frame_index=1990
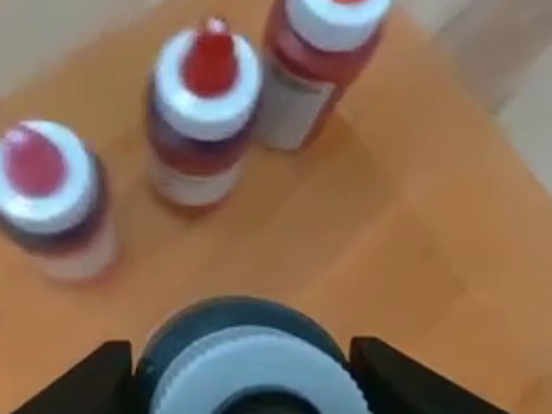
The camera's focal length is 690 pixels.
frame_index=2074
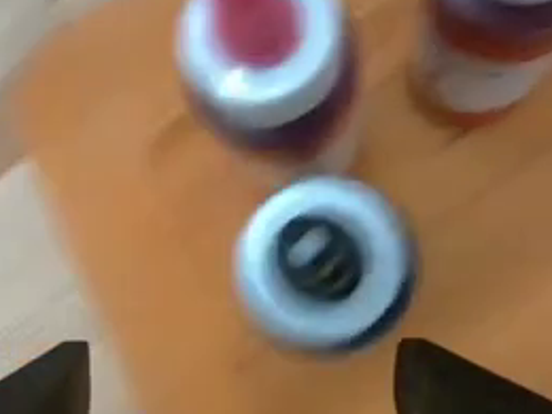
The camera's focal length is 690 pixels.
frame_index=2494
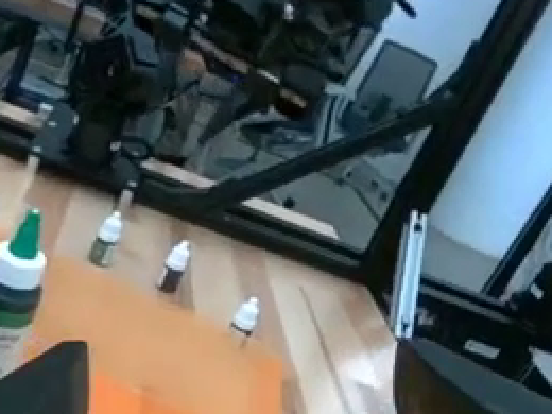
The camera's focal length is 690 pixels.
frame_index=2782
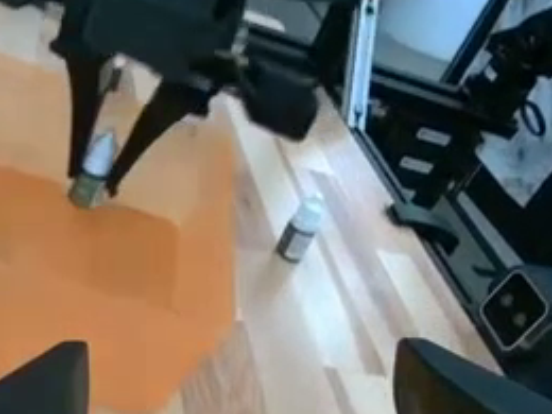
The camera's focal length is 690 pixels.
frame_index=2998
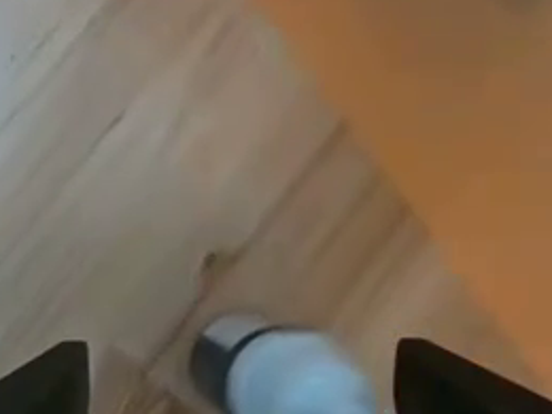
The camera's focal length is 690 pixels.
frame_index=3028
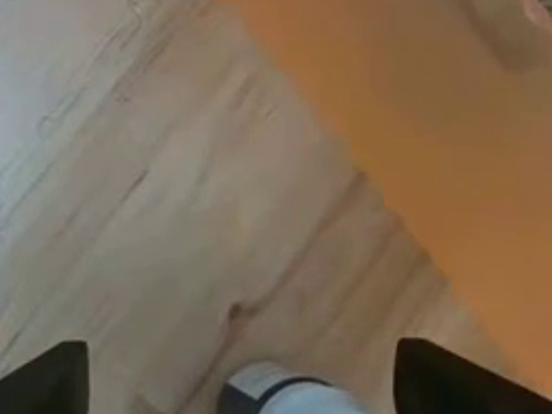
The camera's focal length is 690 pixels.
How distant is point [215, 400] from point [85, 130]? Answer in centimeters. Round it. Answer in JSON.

{"answer_cm": 6}

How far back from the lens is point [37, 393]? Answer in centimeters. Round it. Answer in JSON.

{"answer_cm": 8}

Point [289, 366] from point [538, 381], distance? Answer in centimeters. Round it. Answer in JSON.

{"answer_cm": 6}

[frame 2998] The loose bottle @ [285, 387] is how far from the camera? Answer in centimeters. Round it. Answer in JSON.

{"answer_cm": 9}

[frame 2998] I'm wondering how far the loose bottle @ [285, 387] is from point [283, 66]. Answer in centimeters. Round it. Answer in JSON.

{"answer_cm": 7}

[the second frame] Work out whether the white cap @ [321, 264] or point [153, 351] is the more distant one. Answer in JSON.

{"answer": "point [153, 351]"}

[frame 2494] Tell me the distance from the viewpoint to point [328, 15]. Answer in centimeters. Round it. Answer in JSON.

{"answer_cm": 61}

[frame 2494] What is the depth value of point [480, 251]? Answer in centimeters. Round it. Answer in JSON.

{"answer_cm": 371}

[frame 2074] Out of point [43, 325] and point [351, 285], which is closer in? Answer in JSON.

{"answer": "point [351, 285]"}

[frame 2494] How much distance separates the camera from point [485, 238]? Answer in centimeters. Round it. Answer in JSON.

{"answer_cm": 371}

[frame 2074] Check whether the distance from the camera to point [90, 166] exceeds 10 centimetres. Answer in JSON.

{"answer": true}

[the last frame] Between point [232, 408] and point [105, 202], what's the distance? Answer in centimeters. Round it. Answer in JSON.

{"answer_cm": 5}

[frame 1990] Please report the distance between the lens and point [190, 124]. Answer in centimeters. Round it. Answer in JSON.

{"answer_cm": 18}

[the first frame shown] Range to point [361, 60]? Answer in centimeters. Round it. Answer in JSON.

{"answer_cm": 21}

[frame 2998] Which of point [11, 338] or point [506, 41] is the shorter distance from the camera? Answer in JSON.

{"answer": "point [11, 338]"}

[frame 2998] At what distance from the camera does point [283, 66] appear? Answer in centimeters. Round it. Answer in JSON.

{"answer_cm": 14}

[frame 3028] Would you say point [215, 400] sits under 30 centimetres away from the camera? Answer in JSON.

{"answer": true}

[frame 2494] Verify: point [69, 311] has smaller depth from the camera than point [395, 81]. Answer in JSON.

{"answer": true}

